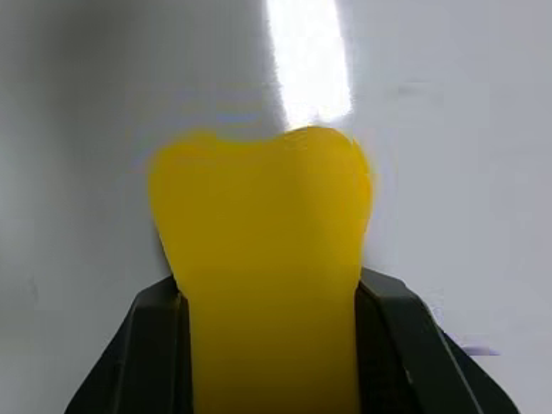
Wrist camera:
Measured from the camera, the farther of the spot at pixel x=128, y=357 and the spot at pixel x=374, y=7 is the spot at pixel x=374, y=7.
The distance between the camera and the yellow eraser at x=262, y=329 comes out to 8.2cm.
The camera sees the spot at pixel x=337, y=249 at a depth of 8.7cm.
